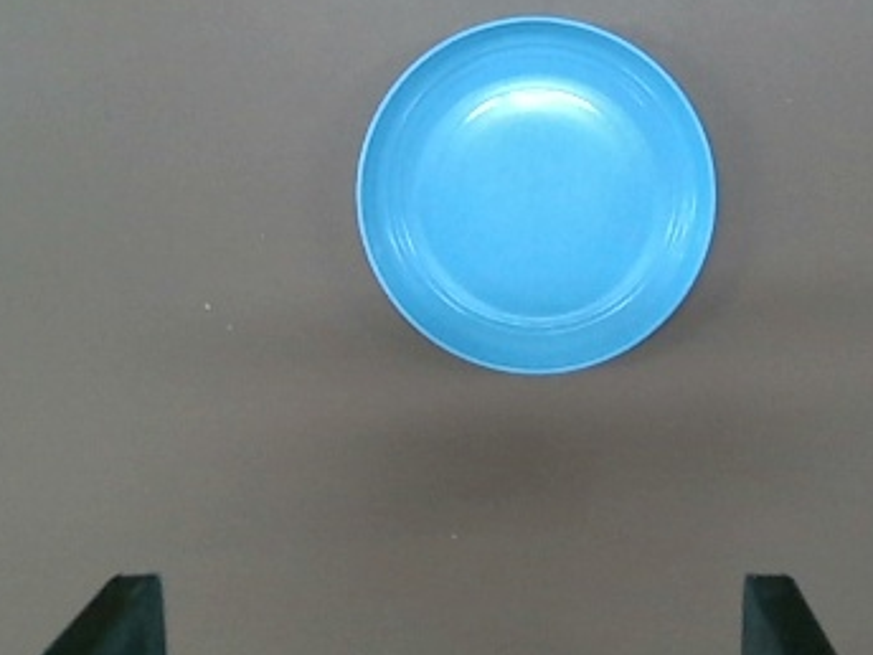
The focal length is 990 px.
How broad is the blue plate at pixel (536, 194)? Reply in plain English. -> I'd put it at 199 mm.
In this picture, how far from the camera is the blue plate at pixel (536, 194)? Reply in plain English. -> Around 561 mm.
